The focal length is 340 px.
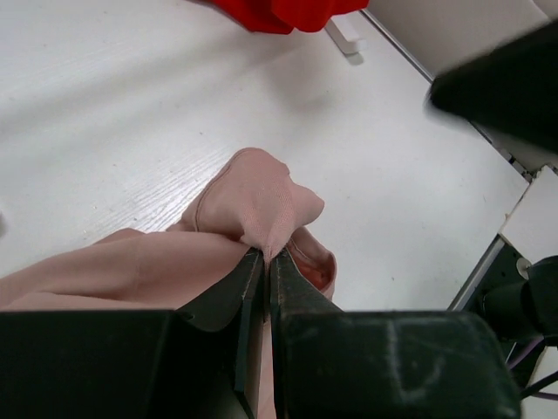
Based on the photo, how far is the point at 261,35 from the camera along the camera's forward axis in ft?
1.57

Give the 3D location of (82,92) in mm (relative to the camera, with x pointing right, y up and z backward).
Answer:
(-217, 132, -368)

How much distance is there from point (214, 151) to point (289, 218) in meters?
0.26

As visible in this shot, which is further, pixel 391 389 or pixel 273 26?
pixel 273 26

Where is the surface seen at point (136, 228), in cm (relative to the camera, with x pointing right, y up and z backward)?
(-14.3, -1.4, -33.4)

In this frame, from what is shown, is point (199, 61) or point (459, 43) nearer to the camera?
point (199, 61)

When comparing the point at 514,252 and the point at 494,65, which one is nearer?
the point at 494,65

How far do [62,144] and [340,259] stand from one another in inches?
12.47

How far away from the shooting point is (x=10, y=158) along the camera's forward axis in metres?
0.32

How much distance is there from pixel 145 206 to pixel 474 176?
45.6 cm

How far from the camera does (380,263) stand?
15.75 inches

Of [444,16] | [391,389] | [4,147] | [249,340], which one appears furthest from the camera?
[444,16]

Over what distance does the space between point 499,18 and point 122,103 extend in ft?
1.73

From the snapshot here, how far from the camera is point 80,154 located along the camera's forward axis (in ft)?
1.13

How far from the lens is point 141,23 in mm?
425

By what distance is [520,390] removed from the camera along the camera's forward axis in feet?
1.28

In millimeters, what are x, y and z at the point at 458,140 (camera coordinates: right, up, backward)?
(271, 113, -520)

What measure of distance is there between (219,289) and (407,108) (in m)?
0.50

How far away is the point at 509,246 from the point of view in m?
0.47

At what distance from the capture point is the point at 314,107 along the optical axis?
0.46 meters

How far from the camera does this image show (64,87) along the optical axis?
1.198 feet

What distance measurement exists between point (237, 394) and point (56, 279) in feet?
0.75

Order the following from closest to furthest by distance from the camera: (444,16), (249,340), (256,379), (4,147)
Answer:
(249,340) < (256,379) < (4,147) < (444,16)
